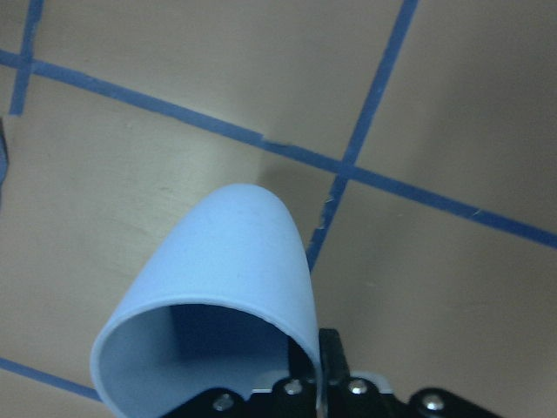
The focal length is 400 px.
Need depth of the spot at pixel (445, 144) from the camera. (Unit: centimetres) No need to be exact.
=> approx. 30 cm
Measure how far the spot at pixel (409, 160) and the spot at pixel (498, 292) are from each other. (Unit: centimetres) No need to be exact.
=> approx. 13 cm
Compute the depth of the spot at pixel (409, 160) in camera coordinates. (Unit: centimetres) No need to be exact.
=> approx. 30 cm
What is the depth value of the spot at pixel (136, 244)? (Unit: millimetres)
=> approx. 314 mm
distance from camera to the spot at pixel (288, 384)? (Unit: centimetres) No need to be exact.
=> approx. 11 cm
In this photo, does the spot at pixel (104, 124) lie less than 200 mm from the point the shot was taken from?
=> no
